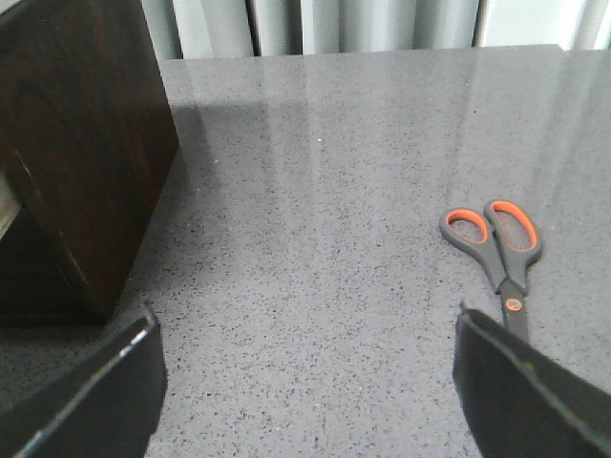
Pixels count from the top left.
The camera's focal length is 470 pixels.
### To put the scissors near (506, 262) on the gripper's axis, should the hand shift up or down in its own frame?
down

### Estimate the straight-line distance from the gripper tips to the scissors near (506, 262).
about 29.2cm

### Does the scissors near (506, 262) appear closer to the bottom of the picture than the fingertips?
no

